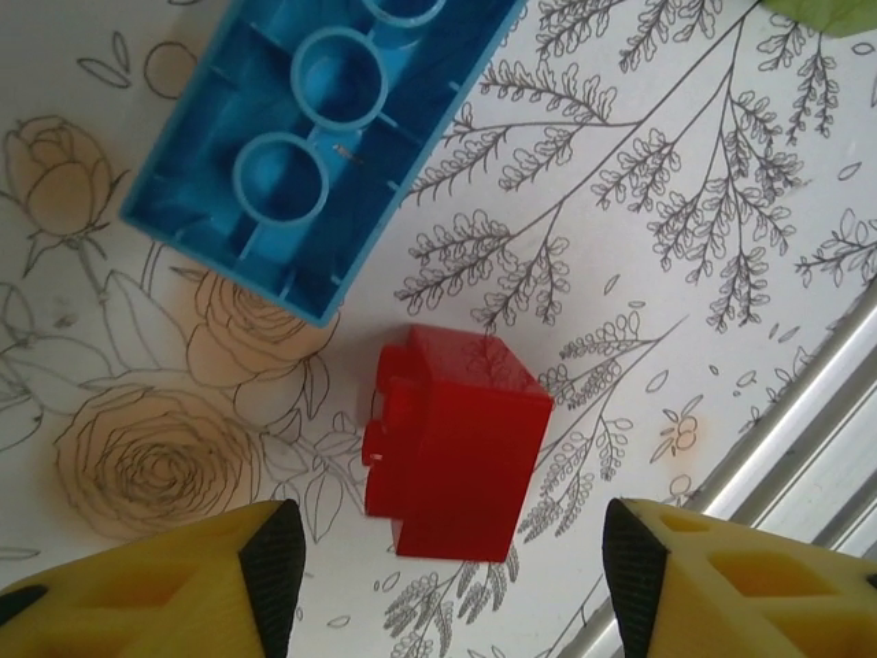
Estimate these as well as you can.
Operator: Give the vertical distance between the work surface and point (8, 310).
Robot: Around 0mm.
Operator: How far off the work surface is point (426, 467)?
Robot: Around 31mm.
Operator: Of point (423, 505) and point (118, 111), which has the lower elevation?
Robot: Point (118, 111).
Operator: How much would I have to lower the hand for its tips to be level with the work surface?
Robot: Around 25mm.
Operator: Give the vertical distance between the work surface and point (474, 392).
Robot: Around 30mm.
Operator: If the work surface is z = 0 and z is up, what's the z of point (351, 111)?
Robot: Around 17mm.
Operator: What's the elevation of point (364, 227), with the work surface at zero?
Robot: Around 23mm.
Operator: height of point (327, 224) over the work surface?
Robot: Around 16mm.
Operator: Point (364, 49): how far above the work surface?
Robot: Around 22mm.
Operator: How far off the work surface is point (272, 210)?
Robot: Around 20mm.
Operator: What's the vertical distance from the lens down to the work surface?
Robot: Around 102mm.
